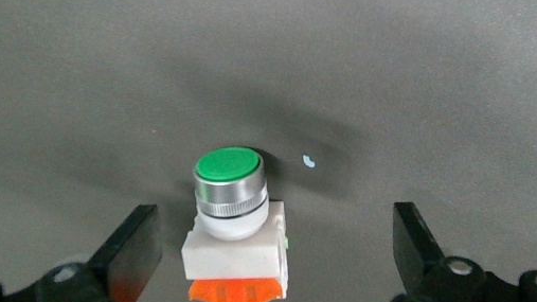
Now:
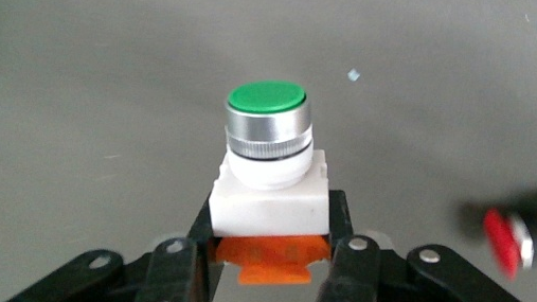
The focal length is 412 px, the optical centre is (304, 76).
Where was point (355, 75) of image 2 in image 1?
[310, 162]
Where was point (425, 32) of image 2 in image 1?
[411, 109]
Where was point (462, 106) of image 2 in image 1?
[454, 213]
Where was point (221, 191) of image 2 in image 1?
moved
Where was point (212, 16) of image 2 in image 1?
[92, 61]
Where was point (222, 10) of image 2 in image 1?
[109, 53]
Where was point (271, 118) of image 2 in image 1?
moved
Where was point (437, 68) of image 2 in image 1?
[425, 160]
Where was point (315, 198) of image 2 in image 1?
moved
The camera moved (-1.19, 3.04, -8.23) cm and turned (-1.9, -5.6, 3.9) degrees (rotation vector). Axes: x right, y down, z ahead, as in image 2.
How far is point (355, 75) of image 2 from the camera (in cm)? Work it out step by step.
Same point in image 1: (310, 162)
Lens distortion: small
Corrected for the turn = (310, 162) rotated by (1.9, 5.6, -3.9) degrees = (356, 146)
Shift in y = 146 − 75 = 71 px
Pixels from centre = 146 − 76 = 70 px
Depth = (focal length × move down − pixels from centre × move ahead) / shift = (412 × 3.04 − 70 × (-8.23)) / 71 = (1252.48 − (-576.1)) / 71 = 1828.58 / 71 = 25.8 cm
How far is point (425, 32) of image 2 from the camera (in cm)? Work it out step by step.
Same point in image 1: (411, 109)
Lens distortion: small
Corrected for the turn = (411, 109) rotated by (1.9, 5.6, -3.9) degrees = (457, 87)
Shift in y = 87 − 32 = 55 px
Pixels from centre = 87 − 76 = 11 px
Depth = (focal length × move down − pixels from centre × move ahead) / shift = (412 × 3.04 − 11 × (-8.23)) / 55 = (1252.48 − (-90.53)) / 55 = 1343.01 / 55 = 24.4 cm
